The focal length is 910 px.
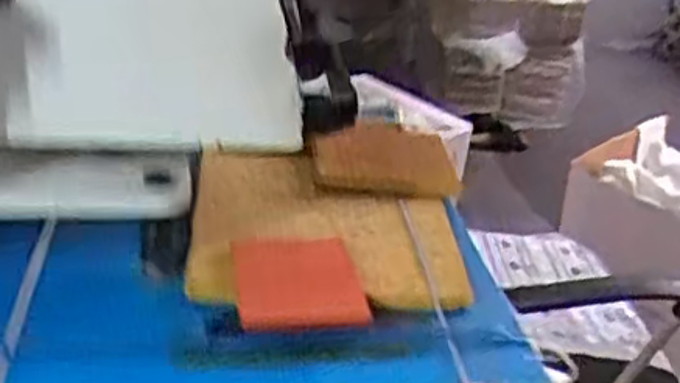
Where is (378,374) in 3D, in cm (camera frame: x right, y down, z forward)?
(2.2, 10.6, 52.3)

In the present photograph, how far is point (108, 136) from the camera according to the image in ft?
2.212

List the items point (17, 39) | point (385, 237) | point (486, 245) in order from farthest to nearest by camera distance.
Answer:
point (486, 245)
point (385, 237)
point (17, 39)

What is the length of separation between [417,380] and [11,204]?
253mm

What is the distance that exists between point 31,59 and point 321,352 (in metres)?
0.241

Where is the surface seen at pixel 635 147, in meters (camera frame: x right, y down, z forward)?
(0.809, -0.121, 2.479)

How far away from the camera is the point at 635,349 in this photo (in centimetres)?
157.4

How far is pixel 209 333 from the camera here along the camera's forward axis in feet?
1.760

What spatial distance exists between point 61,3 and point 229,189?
176 mm

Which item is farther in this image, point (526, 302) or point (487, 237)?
point (487, 237)

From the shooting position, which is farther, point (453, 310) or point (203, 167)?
point (203, 167)

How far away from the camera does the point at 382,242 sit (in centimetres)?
63.5

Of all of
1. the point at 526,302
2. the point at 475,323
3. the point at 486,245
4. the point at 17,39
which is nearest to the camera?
the point at 17,39

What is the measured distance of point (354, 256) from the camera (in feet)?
2.011

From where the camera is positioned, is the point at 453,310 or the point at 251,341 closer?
the point at 251,341

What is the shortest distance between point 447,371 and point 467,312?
0.060 metres

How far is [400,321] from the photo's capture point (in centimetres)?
55.7

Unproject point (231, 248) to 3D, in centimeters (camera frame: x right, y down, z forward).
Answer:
(-7.2, 3.8, 61.0)

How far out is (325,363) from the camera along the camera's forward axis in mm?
526

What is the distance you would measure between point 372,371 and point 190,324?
112 mm

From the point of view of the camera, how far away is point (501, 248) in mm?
1703

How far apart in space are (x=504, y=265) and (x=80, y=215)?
1.239 m

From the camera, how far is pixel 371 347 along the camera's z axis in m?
0.537
